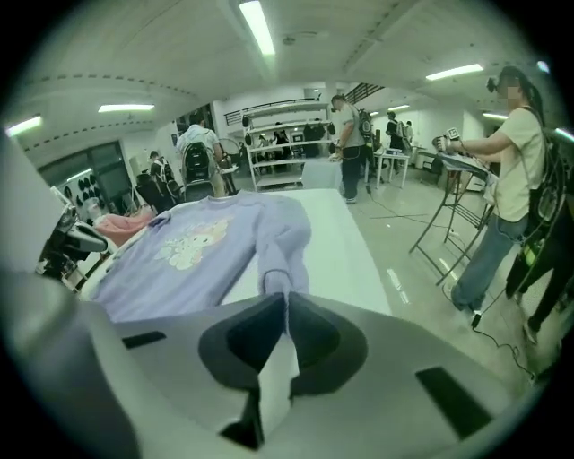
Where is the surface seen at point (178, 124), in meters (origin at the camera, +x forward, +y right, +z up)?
(3.761, -4.254, 4.133)

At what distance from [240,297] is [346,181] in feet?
7.271

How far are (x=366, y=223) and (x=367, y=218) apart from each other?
146 millimetres

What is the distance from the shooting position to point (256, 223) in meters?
0.302

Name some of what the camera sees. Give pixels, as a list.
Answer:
- cuff (278, 280)

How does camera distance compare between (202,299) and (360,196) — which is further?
(360,196)

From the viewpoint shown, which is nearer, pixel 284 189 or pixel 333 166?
pixel 333 166

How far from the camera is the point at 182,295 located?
0.169m

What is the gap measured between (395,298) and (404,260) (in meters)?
0.467

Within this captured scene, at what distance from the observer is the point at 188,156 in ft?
3.954

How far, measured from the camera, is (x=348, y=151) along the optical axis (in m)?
1.710

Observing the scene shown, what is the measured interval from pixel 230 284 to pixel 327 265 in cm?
15.0

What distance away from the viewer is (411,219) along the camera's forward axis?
5.117ft

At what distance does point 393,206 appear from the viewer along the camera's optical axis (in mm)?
1910

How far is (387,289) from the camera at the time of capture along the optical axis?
0.873 metres

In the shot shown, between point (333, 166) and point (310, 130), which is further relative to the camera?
point (310, 130)

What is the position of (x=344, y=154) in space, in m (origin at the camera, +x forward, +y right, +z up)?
(1.760, 0.873, 1.073)

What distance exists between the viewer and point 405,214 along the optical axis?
65.60 inches
